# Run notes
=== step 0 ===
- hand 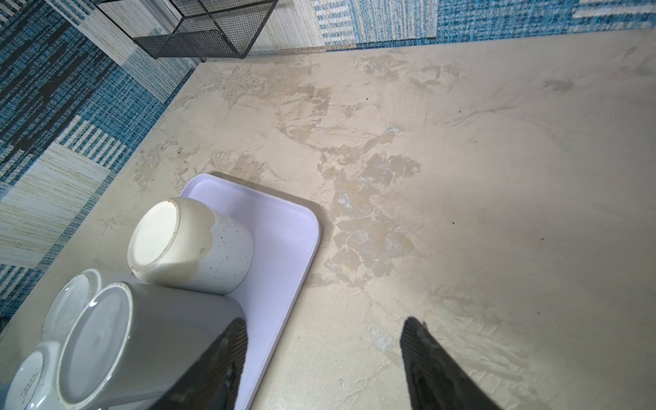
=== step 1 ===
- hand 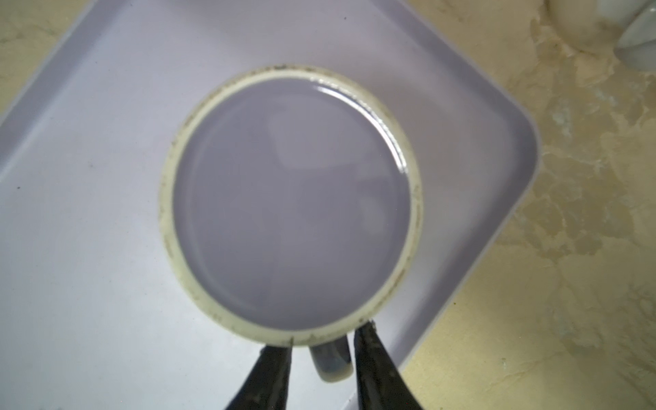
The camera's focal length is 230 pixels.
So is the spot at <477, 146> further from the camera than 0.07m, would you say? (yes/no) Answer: yes
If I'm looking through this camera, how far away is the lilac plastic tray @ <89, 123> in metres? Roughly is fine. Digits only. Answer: 0.14
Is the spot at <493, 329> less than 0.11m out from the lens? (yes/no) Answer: no
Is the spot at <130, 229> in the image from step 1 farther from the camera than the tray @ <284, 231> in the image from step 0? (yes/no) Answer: no
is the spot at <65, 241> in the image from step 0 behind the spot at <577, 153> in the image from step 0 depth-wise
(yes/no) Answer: yes
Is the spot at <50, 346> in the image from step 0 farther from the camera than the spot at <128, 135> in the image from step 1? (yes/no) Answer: yes
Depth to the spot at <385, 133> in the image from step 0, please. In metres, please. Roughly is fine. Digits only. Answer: 0.28
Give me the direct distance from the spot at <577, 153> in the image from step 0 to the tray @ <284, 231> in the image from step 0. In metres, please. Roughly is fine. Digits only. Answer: 0.29
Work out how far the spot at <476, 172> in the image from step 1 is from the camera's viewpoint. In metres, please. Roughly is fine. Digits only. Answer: 0.16
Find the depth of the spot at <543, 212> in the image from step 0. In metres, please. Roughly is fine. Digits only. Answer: 0.19
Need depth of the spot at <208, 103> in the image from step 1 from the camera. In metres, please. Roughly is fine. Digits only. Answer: 0.06
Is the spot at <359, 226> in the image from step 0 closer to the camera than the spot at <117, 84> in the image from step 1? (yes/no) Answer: no
